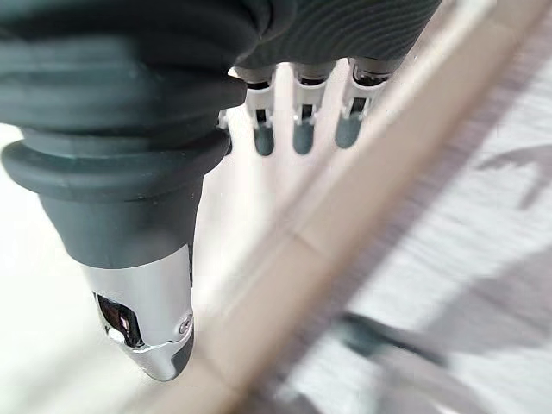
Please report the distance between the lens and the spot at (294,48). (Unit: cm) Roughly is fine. 9 centimeters
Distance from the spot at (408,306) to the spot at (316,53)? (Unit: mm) 535 millimeters
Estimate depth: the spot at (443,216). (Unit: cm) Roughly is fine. 53 centimeters
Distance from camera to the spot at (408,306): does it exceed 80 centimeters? No
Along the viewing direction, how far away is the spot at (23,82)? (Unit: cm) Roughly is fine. 4 centimeters
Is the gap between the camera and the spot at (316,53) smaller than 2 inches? No
